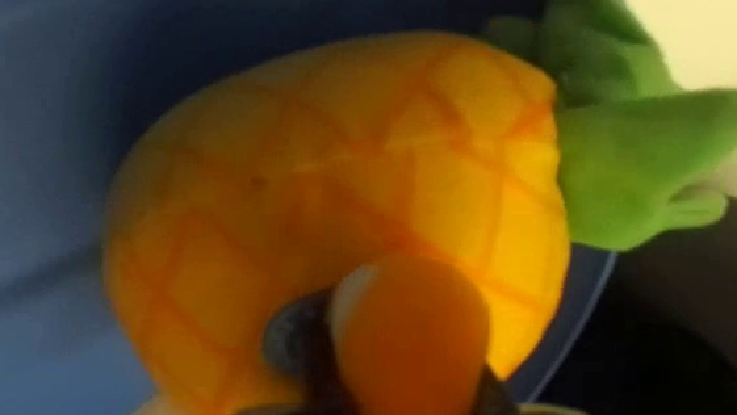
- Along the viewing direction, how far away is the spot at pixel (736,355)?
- 264 mm
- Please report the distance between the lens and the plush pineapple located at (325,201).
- 181 mm
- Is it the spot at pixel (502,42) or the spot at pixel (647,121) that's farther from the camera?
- The spot at pixel (502,42)
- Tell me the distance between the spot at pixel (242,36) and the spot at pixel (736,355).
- 150 mm
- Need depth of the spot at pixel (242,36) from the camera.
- 229 mm
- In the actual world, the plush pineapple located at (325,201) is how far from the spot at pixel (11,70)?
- 81 mm
